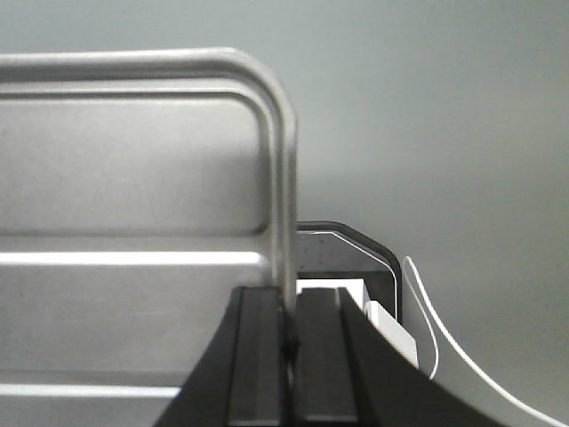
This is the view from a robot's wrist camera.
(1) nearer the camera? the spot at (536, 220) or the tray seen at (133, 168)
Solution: the tray seen at (133, 168)
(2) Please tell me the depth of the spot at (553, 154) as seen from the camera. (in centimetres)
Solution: 95.4 cm
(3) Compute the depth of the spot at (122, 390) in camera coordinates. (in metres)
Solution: 0.147 m
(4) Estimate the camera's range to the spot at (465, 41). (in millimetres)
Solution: 919 mm
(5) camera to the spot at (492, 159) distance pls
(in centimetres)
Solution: 93.5 cm
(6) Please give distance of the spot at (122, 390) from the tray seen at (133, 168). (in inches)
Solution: 3.0 in
